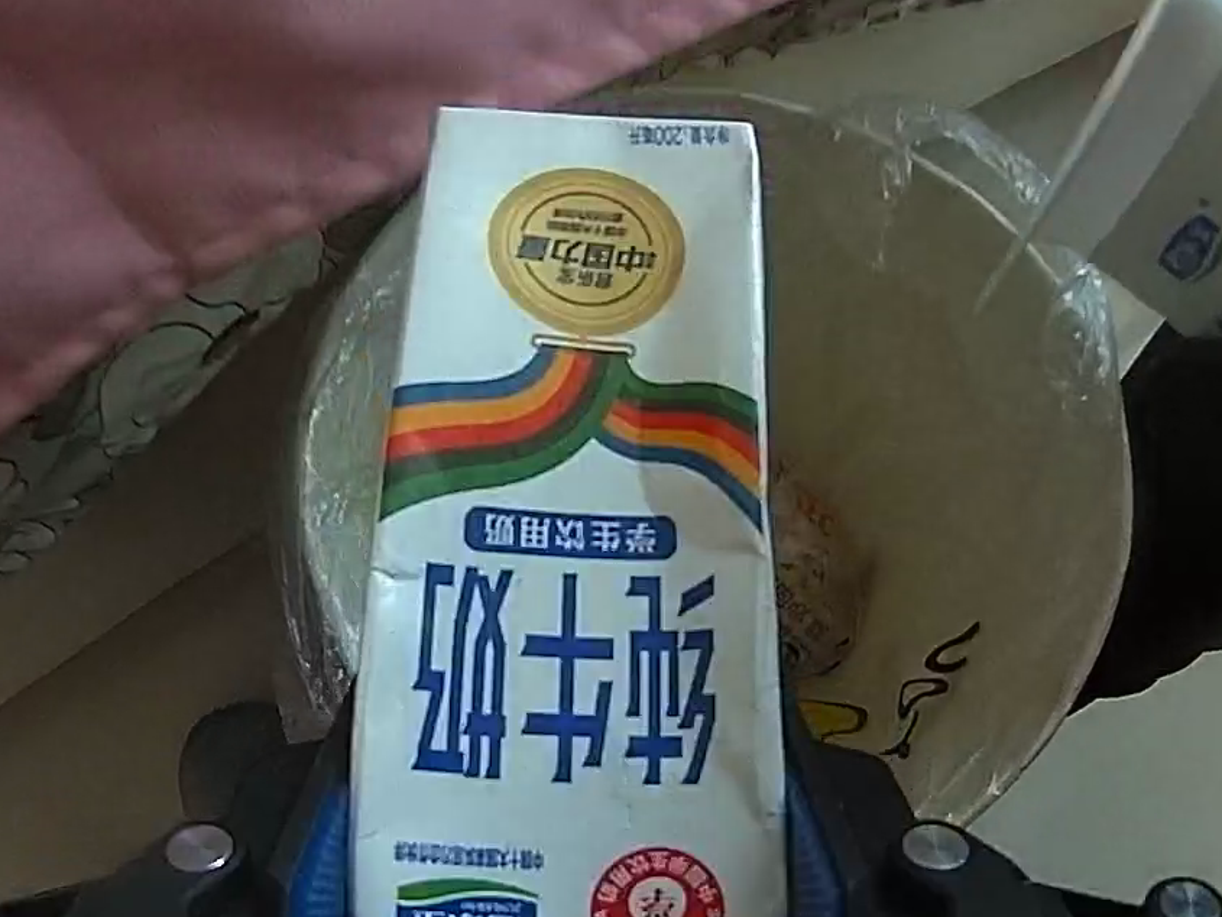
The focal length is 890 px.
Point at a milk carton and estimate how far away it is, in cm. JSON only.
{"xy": [570, 716], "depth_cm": 9.6}
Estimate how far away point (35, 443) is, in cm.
17.8
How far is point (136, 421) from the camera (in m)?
0.229
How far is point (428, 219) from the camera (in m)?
0.116
